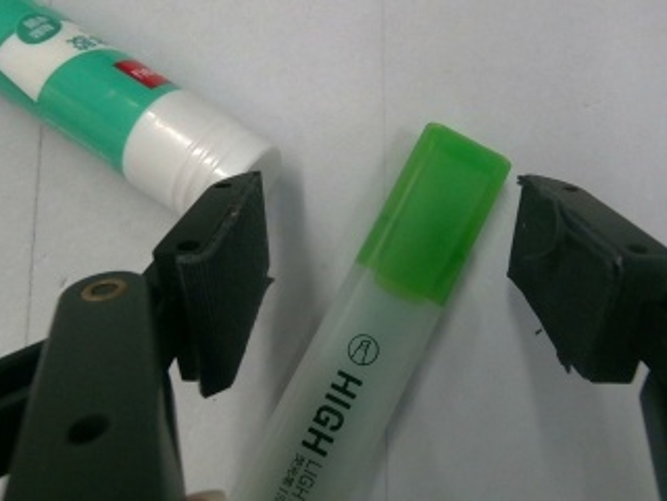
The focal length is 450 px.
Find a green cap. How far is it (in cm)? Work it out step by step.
Location: (438, 203)
Edge pixels: (396, 290), (470, 141)
Size in the image = √((470 − 396)² + (290 − 141)²) = 166 px
Actual size ≈ 4.0 cm
Depth = focal length × actual size ÷ size in the image = 450 × 4.0 ÷ 166 = 10.8 cm
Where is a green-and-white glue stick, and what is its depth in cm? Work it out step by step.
Location: (163, 136)
Edge pixels: (68, 134), (120, 51)
Size in the image = √((120 − 68)² + (134 − 51)²) = 98 px
Actual size ≈ 2.2 cm
Depth = focal length × actual size ÷ size in the image = 450 × 2.2 ÷ 98 = 10.1 cm
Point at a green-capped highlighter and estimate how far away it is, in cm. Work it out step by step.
Location: (349, 380)
Edge pixels: (331, 309), (419, 356)
Size in the image = √((419 − 331)² + (356 − 309)²) = 100 px
Actual size ≈ 2.4 cm
Depth = focal length × actual size ÷ size in the image = 450 × 2.4 ÷ 100 = 10.8 cm
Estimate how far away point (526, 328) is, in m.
0.117
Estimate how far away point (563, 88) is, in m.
0.124
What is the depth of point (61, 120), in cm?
9.9
